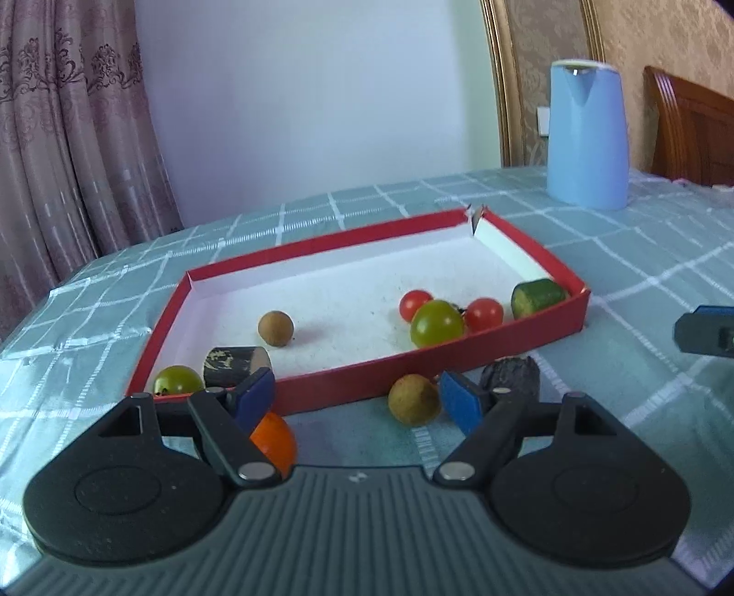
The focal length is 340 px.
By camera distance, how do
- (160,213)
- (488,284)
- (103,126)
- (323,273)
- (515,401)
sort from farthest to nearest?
(160,213) > (103,126) > (323,273) > (488,284) > (515,401)

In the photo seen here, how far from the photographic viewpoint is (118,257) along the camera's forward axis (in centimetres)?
55.9

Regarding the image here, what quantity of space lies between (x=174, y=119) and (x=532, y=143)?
1229 millimetres

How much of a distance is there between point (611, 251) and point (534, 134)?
0.750m

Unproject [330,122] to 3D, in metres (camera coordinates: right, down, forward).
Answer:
(-0.086, -0.546, 1.008)

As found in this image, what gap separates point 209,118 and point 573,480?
50.83 inches

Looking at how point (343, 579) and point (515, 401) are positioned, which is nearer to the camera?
point (343, 579)

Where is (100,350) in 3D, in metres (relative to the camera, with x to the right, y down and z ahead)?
(-0.260, 0.060, 0.271)

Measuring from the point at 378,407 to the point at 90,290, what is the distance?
0.501 meters

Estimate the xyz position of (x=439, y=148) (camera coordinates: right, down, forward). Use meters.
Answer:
(0.264, -0.460, 1.015)

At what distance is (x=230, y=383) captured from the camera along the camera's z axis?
181 millimetres

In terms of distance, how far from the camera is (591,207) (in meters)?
0.413

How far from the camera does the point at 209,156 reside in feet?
3.565

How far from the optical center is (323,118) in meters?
1.004

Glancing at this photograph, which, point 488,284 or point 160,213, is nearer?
point 488,284

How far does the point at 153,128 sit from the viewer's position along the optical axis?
102.9 cm

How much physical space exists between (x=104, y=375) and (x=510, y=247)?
391mm

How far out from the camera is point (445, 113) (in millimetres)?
952

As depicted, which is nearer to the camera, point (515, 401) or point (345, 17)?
point (515, 401)

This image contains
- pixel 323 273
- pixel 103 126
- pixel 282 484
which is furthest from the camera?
pixel 103 126

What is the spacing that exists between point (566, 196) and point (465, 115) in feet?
2.139

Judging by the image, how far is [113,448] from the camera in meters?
0.057

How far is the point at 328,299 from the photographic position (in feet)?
0.960
